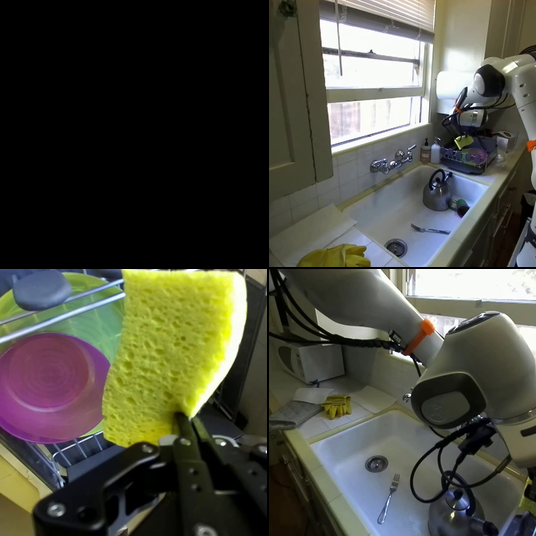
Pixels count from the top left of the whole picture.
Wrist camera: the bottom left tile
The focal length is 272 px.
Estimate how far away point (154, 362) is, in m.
0.154
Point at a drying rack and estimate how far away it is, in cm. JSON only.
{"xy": [42, 290], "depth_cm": 18.5}
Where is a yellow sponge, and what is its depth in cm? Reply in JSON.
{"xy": [171, 347], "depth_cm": 14.7}
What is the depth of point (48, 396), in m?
0.308
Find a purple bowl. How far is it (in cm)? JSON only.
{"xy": [45, 380], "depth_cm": 29.9}
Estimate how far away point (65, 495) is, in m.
0.091
